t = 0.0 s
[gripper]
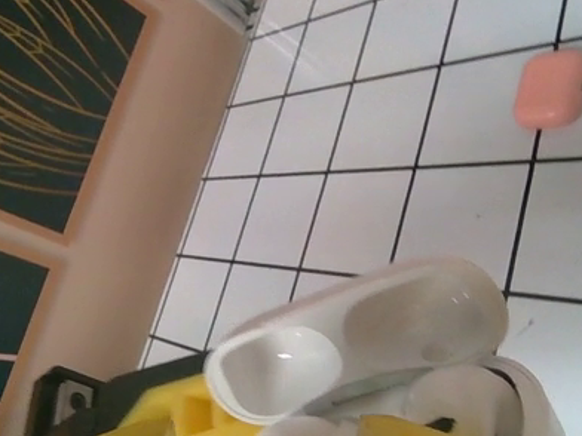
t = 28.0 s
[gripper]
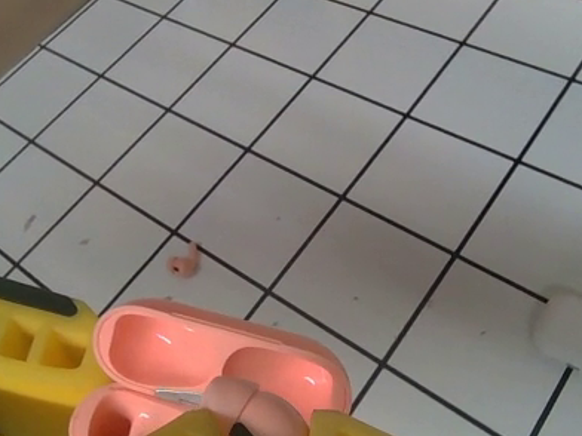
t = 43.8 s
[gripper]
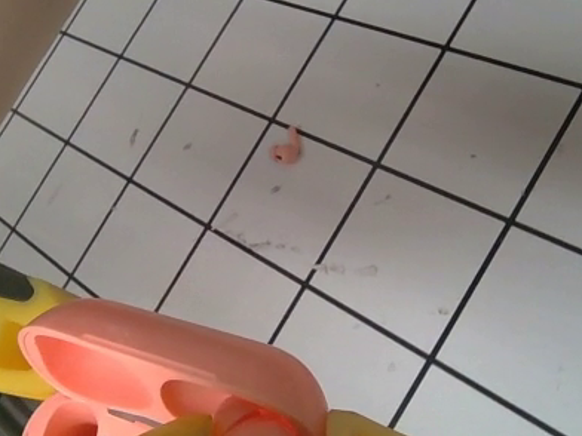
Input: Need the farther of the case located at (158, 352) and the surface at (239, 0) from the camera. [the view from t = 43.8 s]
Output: The surface at (239, 0).
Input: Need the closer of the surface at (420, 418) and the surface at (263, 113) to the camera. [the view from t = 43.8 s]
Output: The surface at (420, 418).
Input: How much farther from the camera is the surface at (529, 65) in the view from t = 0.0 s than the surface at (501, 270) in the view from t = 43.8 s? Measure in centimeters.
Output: 7.8 cm.
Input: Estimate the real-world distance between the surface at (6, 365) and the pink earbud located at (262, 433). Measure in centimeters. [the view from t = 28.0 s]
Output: 8.1 cm.
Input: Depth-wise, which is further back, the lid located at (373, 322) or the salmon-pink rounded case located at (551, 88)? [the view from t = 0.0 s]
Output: The salmon-pink rounded case.
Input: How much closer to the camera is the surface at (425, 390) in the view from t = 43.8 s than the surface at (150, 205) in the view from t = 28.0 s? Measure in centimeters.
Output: 14.0 cm.
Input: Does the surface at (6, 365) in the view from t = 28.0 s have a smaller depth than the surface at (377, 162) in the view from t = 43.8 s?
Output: Yes.
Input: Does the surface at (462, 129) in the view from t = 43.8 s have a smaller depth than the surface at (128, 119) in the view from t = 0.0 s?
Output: Yes.
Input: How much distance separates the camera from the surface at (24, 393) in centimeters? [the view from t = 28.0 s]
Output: 13.6 cm.
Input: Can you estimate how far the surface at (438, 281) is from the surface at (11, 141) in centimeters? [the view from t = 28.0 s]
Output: 42.8 cm.
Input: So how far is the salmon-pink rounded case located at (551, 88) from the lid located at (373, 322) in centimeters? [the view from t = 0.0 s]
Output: 37.9 cm.
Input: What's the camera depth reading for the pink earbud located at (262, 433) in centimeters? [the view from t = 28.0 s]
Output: 8.5 cm.
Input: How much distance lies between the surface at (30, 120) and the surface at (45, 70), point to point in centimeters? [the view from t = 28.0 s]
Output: 7.3 cm.
